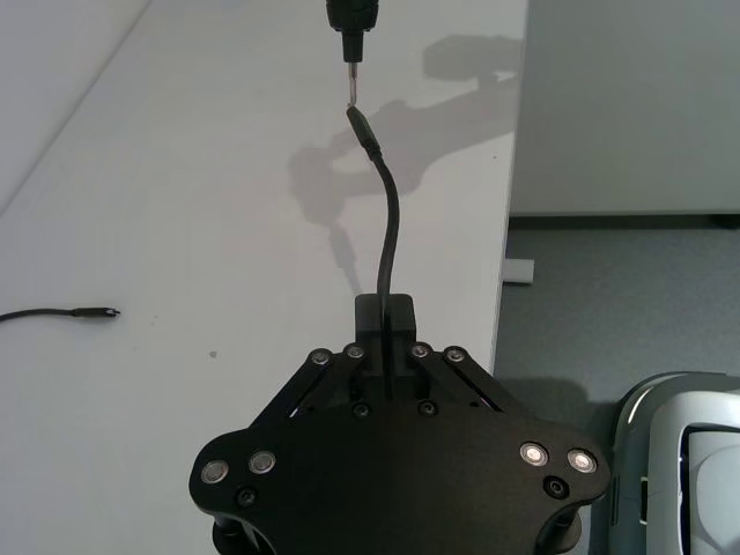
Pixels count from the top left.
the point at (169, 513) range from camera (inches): 8.8
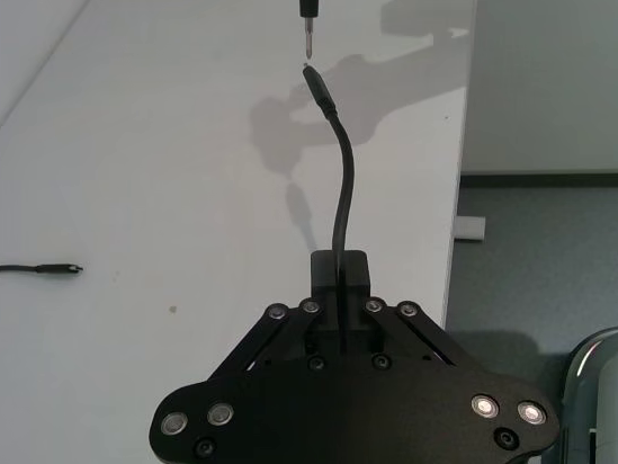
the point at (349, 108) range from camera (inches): 15.4
